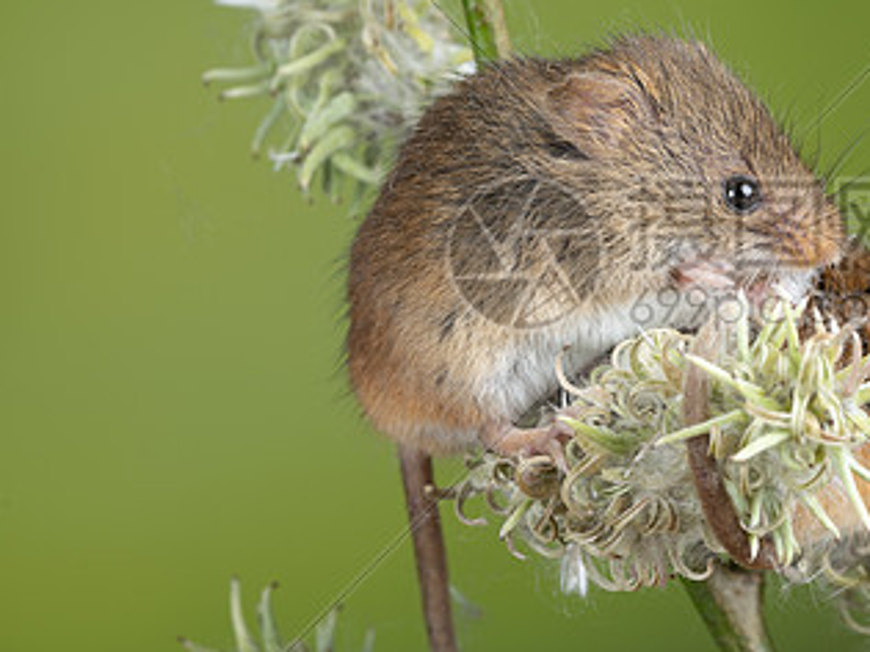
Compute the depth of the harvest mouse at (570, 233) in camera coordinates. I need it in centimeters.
It's 26.0 cm away.

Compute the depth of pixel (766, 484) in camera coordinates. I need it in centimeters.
It's 21.1 cm away.

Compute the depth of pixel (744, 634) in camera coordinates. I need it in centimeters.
It's 24.4 cm away.

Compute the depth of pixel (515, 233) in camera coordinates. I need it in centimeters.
It's 26.0 cm away.

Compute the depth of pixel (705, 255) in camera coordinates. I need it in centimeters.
It's 26.1 cm away.

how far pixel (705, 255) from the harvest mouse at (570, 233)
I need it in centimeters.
They're about 1.1 cm apart.

